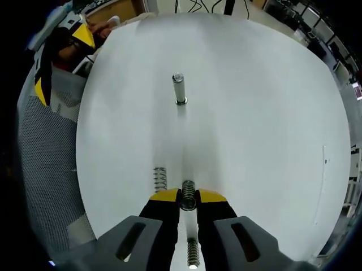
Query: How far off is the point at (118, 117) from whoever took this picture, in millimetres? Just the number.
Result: 167
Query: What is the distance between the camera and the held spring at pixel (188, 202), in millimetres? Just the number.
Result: 109
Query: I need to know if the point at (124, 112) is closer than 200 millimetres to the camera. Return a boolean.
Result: true
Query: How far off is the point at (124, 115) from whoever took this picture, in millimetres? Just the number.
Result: 167
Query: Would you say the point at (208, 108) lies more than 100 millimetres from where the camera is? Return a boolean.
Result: true
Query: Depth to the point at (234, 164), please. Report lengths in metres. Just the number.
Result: 0.152
